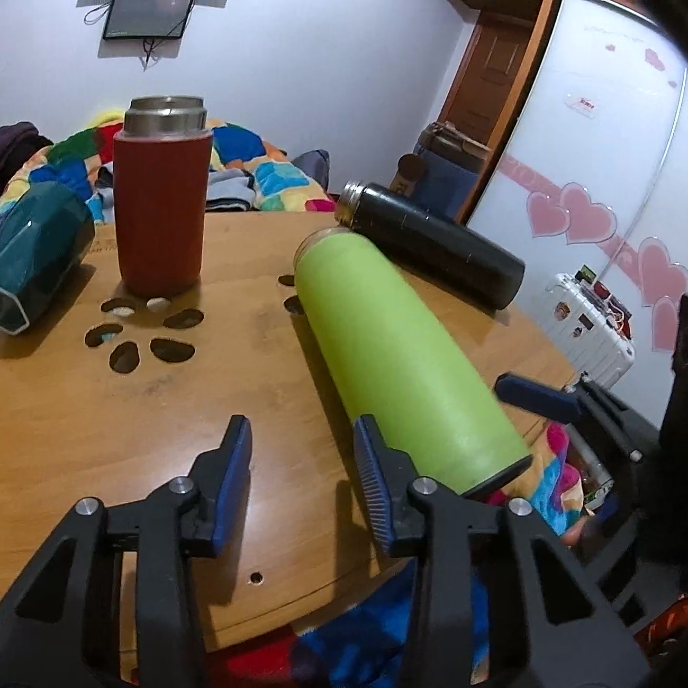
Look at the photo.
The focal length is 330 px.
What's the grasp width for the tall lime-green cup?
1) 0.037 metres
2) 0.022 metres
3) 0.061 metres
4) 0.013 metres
3)
